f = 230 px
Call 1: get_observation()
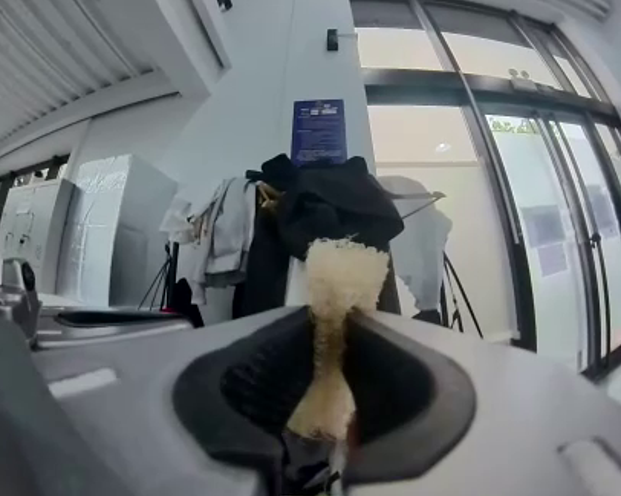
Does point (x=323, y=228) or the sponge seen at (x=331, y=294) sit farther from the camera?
point (x=323, y=228)
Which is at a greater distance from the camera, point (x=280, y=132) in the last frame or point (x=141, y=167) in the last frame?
point (x=280, y=132) in the last frame
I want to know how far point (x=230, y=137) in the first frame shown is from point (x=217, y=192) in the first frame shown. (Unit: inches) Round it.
22 inches
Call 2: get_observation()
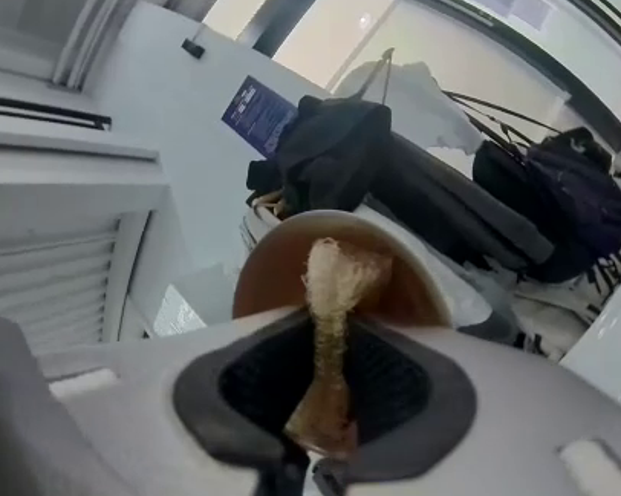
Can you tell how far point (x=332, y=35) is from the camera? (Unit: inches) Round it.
45 inches
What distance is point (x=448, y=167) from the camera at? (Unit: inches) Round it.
19 inches
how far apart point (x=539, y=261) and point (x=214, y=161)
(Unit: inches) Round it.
59 inches
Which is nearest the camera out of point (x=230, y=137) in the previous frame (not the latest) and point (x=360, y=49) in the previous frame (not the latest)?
point (x=230, y=137) in the previous frame (not the latest)
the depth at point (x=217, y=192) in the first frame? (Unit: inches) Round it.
34 inches
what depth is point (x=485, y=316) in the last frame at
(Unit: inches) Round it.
20 inches
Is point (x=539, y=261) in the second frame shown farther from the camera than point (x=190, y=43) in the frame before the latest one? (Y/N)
N
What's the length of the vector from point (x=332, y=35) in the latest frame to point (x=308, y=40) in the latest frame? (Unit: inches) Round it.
7 inches
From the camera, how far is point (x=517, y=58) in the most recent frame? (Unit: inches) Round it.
28 inches
